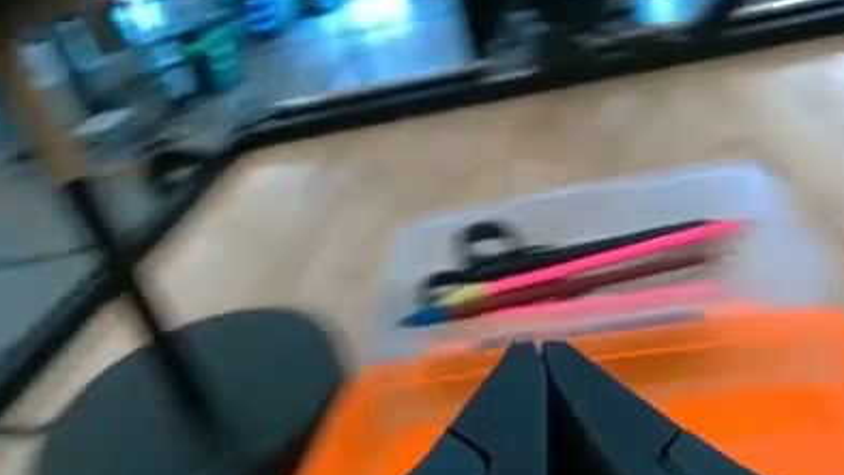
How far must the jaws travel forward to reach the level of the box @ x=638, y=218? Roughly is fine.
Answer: 28 centimetres.
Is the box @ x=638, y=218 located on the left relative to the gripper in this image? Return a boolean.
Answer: False
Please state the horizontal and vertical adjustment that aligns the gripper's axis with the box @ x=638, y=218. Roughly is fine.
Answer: 8 centimetres right and 7 centimetres down.
